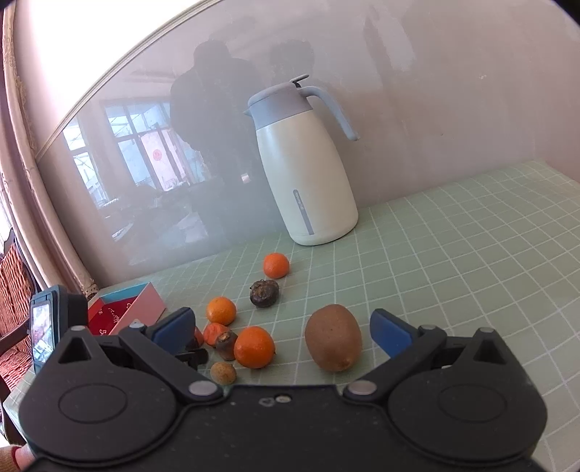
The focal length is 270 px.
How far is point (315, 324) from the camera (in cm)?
21.6
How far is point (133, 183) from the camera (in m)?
0.593
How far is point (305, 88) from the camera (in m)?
0.351
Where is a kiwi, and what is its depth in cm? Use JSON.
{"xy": [333, 337], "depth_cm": 19.8}
